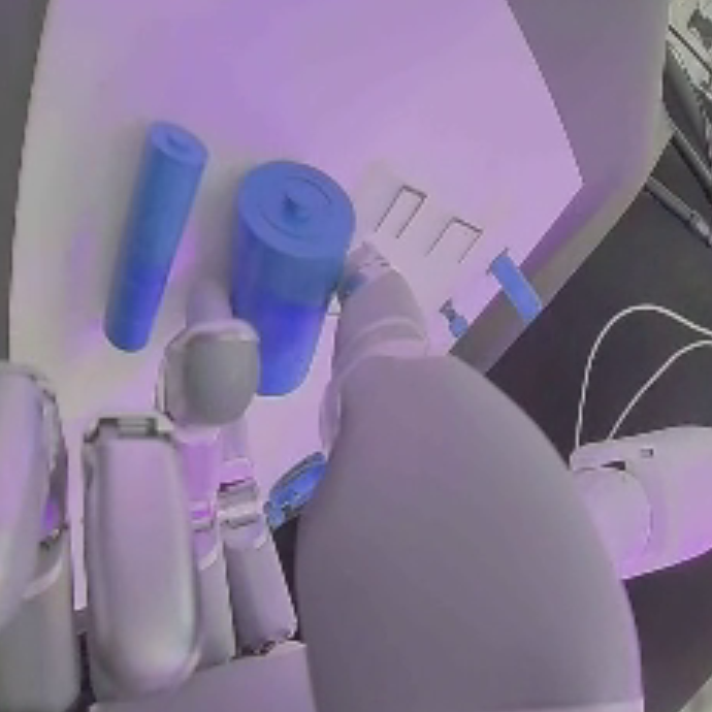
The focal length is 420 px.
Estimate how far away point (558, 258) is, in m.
0.444
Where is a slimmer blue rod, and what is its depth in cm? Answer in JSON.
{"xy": [153, 227], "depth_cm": 8.8}
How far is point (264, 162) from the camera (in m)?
0.111
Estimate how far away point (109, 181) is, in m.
0.088
